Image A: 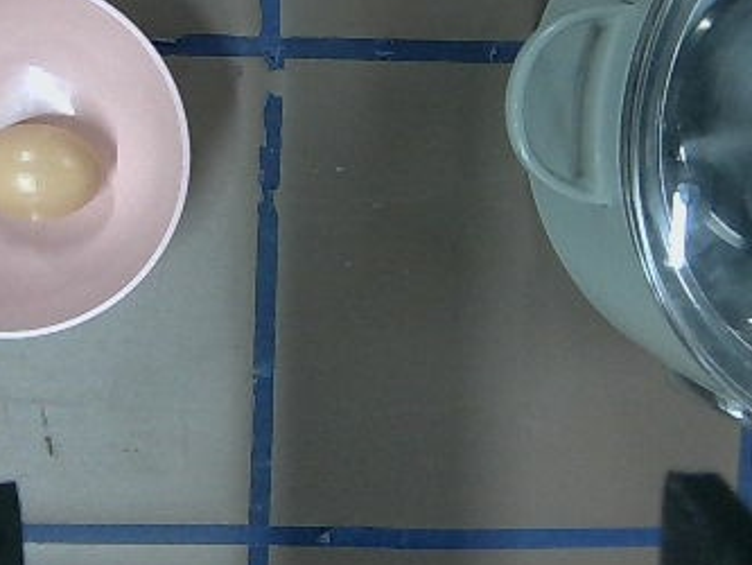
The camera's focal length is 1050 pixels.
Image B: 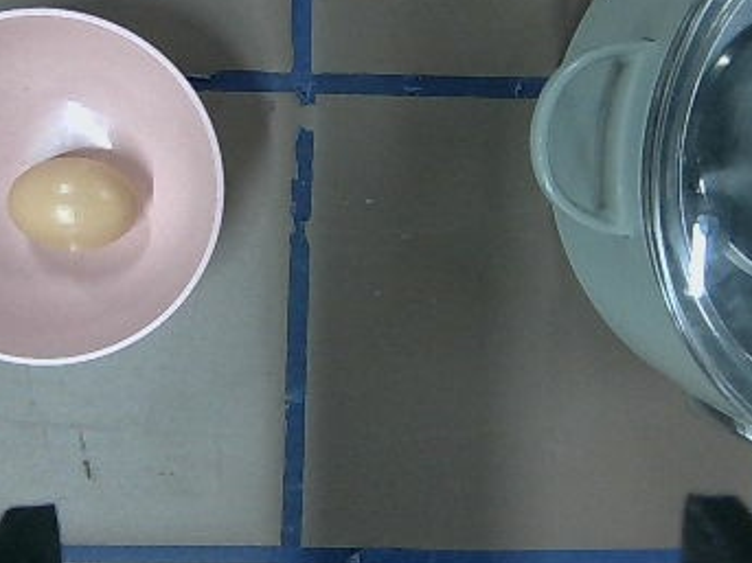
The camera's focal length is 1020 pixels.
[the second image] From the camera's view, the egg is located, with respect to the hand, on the left.
